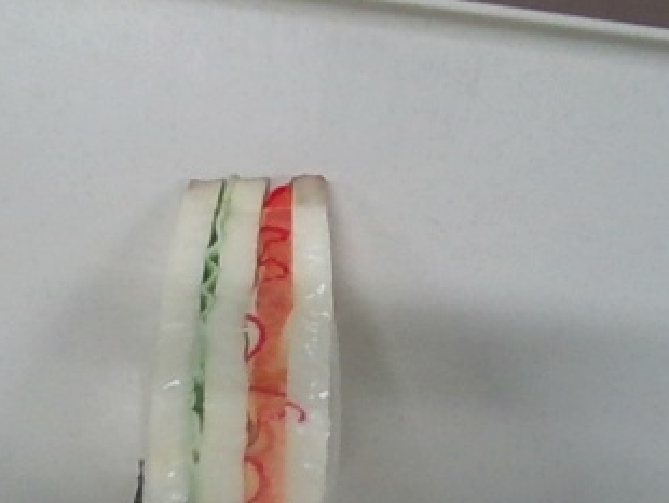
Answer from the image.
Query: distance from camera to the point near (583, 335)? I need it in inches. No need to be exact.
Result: 11 inches
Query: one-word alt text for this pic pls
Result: Sandwich
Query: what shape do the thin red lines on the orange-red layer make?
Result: curls and squiggles
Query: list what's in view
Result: wrapped sandwich, pale grey surface
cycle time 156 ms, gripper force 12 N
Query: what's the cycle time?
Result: The cycle time is 156 ms.
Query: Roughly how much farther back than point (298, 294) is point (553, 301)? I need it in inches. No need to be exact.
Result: 3 inches
